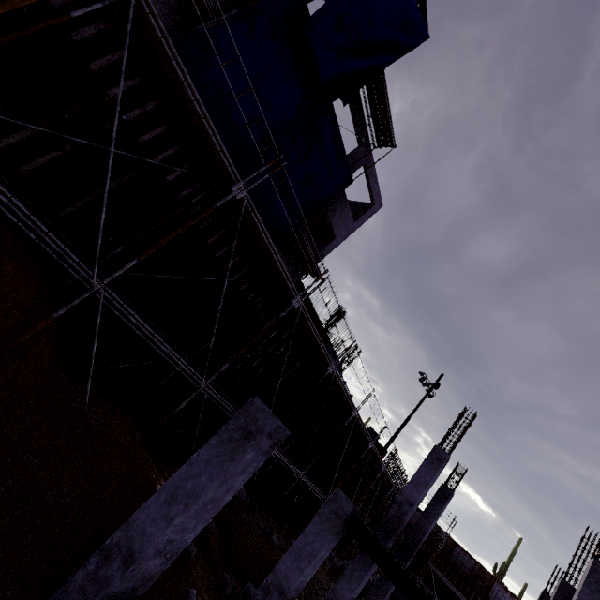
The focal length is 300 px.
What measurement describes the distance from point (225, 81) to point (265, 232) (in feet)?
22.1

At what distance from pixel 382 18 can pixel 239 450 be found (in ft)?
60.1

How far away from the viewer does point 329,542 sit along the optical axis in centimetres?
741

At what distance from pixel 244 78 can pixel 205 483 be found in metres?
12.9

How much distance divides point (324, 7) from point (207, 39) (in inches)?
206

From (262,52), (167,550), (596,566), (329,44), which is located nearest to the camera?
(167,550)

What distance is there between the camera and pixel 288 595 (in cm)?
694

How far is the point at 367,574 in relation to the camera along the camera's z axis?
411 inches

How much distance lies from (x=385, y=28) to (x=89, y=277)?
54.8 ft

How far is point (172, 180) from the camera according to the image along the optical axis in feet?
26.1

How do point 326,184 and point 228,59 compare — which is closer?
point 228,59

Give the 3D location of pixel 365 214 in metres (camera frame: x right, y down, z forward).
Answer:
(4.42, -5.82, 20.36)

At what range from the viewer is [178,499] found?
4160 millimetres

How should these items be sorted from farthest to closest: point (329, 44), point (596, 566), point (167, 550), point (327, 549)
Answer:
point (329, 44)
point (596, 566)
point (327, 549)
point (167, 550)

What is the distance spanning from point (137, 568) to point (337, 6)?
17.8 metres

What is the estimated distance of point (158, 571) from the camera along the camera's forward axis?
13.4ft

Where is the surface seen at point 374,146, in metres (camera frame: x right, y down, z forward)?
(4.63, -9.53, 18.66)

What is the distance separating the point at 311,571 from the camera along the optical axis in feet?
24.0

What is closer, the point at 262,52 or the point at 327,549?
the point at 327,549

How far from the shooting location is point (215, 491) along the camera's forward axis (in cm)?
425

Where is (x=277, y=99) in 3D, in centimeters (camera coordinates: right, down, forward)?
(-94, -816, 1223)

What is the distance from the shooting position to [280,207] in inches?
552

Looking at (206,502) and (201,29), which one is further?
(201,29)
